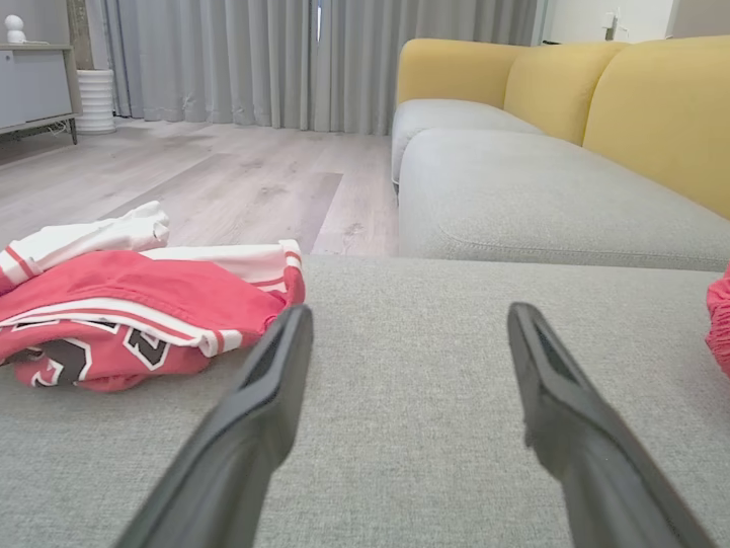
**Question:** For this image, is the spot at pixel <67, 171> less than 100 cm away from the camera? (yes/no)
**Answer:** no

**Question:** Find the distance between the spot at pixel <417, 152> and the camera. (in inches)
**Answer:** roughly 53.9 in

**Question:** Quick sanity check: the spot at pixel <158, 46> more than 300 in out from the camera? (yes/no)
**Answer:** no

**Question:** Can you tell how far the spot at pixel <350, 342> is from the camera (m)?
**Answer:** roughly 0.333 m

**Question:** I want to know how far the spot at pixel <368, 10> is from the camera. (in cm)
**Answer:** roughly 349.2 cm

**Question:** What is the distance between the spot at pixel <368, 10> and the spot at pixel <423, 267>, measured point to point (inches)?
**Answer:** roughly 139.6 in

